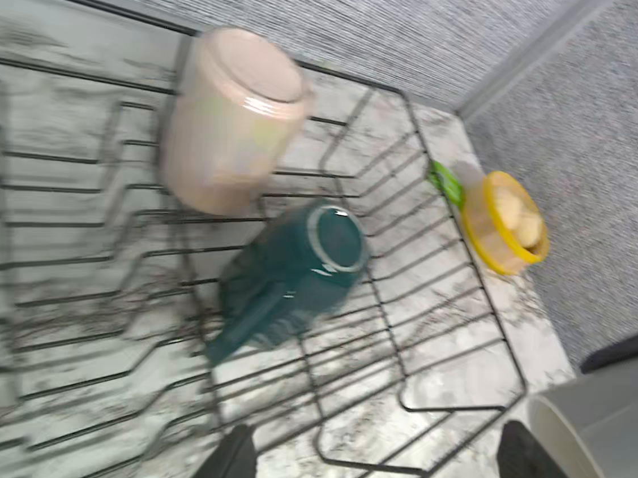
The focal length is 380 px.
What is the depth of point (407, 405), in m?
0.404
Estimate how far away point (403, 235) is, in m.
0.521
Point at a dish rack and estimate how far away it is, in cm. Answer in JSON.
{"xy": [24, 404], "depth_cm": 22.3}
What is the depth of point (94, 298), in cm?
26.6
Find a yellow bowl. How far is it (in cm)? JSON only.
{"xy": [500, 249], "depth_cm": 58.3}
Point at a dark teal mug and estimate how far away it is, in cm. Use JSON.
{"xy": [292, 274], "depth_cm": 23.8}
